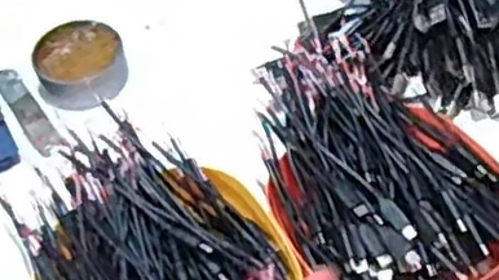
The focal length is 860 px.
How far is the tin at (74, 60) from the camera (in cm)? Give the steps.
Edges: (31, 64), (127, 64)
Actual size: about 6.9 cm
Apparent size = 127 - 31 = 96 px
Distance = focal length * actual size / apparent size = 860 * 6.9 / 96 = 61.8 cm
